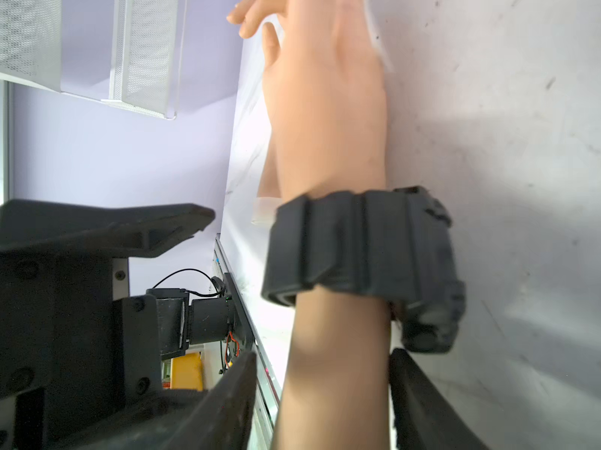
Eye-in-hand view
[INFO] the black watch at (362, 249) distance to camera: 8 cm
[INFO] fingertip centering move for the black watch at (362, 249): 1 cm right; 5 cm up
